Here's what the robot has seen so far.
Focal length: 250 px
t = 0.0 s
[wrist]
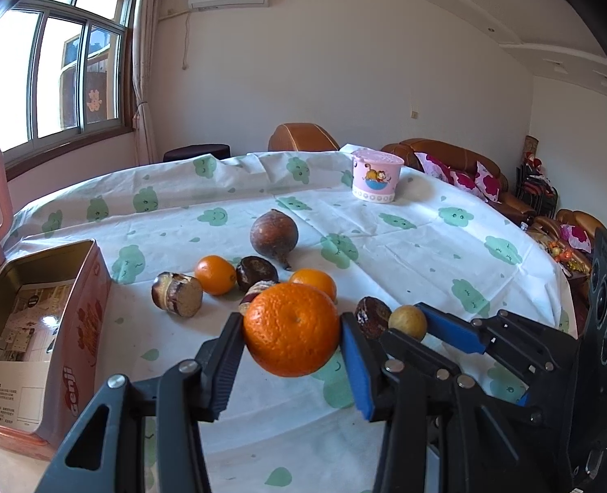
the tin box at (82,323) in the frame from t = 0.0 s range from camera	12 centimetres.
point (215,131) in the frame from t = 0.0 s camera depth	217 centimetres.
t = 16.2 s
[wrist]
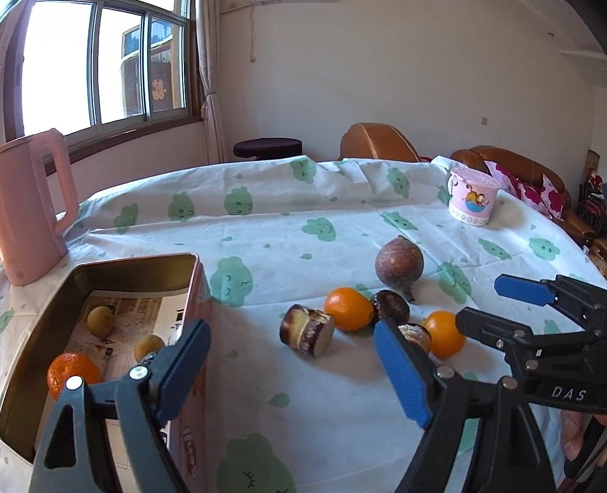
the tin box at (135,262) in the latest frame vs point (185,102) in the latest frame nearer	The tin box at (135,262) in the latest frame.
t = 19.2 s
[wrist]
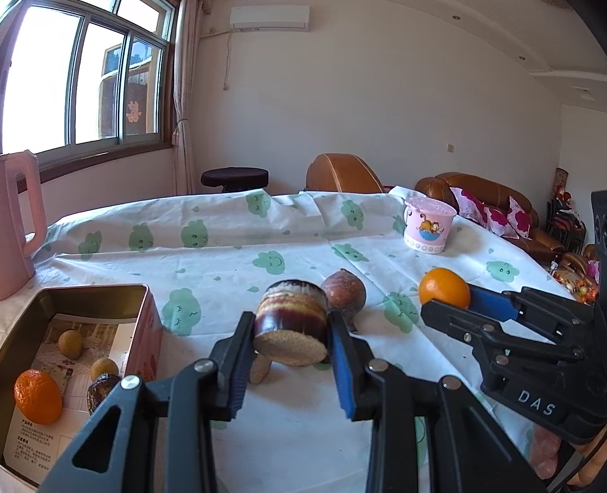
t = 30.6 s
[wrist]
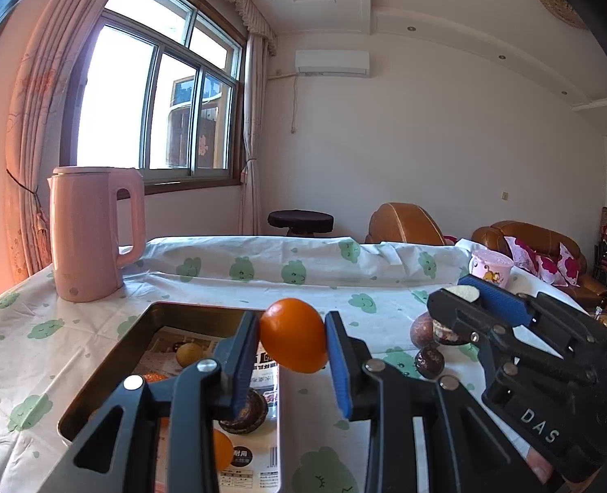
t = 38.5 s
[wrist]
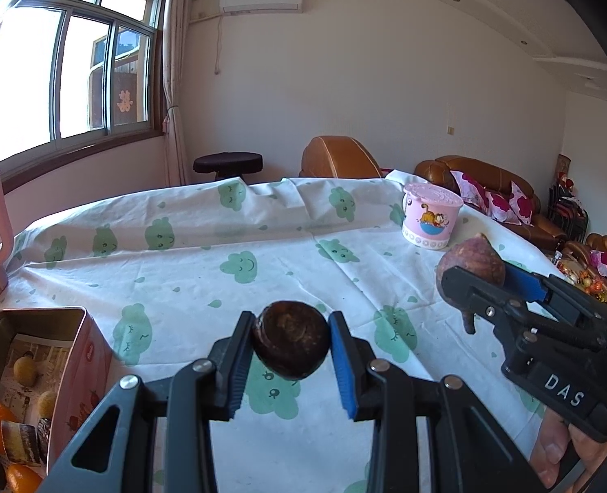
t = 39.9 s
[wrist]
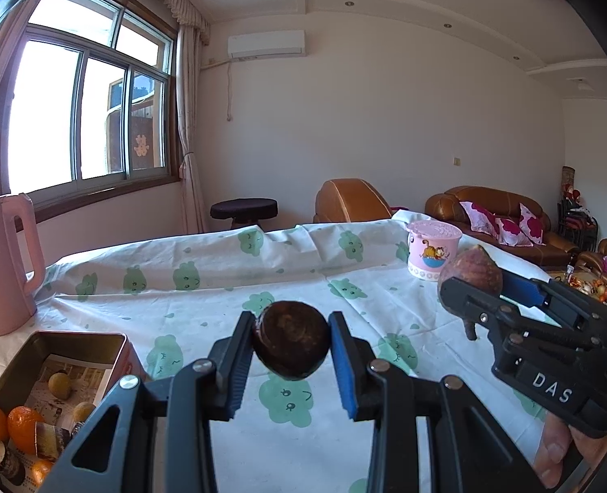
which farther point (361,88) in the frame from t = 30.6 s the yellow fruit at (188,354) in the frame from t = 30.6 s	Point (361,88) in the frame from t = 30.6 s.
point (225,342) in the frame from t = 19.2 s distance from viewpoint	9 centimetres.
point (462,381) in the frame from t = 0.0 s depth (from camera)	6 centimetres.
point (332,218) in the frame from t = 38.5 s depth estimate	39 centimetres.
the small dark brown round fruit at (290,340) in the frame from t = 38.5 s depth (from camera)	10 centimetres.
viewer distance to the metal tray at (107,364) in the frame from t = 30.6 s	14 centimetres.
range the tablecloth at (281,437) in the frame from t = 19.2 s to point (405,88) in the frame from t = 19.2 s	288 centimetres.
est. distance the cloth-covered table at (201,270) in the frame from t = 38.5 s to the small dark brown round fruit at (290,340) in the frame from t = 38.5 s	21 centimetres.
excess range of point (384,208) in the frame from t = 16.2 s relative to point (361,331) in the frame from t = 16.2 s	21 centimetres.
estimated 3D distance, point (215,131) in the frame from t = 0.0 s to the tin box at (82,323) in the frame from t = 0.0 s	247 centimetres.
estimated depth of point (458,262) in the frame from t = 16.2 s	27 centimetres.
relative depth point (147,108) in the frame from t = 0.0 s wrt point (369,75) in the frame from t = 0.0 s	-42 centimetres.
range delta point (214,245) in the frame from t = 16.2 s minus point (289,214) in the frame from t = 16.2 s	-8 centimetres.
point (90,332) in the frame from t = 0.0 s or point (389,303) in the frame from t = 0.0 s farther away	Point (389,303) in the frame from t = 0.0 s.
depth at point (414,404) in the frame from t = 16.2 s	6 centimetres.
